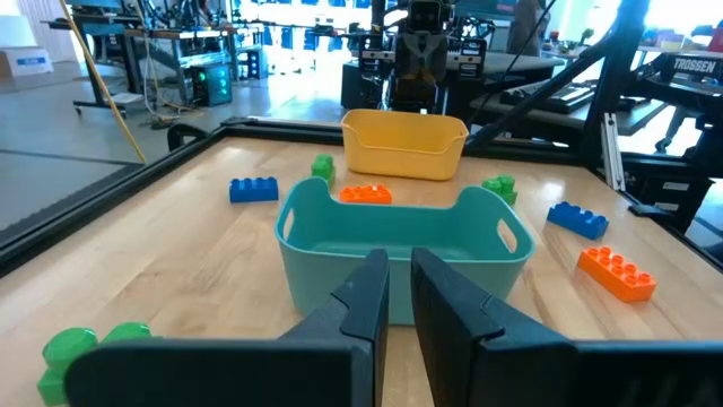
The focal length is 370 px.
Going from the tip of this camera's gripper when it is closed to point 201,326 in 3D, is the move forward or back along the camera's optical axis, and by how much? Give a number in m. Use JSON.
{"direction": "forward", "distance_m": 0.181}

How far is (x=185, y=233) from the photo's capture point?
41.2cm

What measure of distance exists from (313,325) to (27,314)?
1.154 feet

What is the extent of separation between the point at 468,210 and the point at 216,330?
264 millimetres

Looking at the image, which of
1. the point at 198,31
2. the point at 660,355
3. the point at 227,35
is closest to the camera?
the point at 660,355

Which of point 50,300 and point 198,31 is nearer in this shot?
point 50,300

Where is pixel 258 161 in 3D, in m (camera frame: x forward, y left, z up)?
(0.636, 0.185, 0.080)

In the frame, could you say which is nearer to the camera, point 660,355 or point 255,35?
point 660,355

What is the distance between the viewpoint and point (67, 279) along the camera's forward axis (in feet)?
1.084

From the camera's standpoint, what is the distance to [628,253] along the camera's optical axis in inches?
16.90

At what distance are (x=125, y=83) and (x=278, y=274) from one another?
494.3 cm

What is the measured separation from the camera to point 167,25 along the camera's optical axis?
3906mm

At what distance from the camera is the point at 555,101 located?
0.805 metres

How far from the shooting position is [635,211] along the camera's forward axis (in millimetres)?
530

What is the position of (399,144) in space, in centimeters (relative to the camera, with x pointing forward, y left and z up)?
(67.4, -6.4, 11.6)

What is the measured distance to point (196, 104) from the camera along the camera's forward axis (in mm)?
4276

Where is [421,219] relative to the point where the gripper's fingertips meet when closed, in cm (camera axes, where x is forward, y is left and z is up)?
(28.7, -5.2, 0.5)

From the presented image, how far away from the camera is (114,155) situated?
288.0 centimetres

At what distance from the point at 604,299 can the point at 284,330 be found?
30.3 cm

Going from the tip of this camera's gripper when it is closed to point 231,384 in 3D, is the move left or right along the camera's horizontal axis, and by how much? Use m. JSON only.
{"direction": "left", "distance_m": 0.023}

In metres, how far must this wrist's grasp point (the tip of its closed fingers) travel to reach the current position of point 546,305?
0.286

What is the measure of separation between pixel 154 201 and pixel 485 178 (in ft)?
1.661

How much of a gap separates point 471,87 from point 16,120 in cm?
452.2

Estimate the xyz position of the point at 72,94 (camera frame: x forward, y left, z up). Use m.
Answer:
(4.541, 3.665, 1.417)

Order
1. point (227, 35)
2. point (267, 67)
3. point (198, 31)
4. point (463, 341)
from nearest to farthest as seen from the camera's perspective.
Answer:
1. point (463, 341)
2. point (198, 31)
3. point (227, 35)
4. point (267, 67)

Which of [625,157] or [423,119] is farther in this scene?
[625,157]

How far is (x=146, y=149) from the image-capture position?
10.012ft
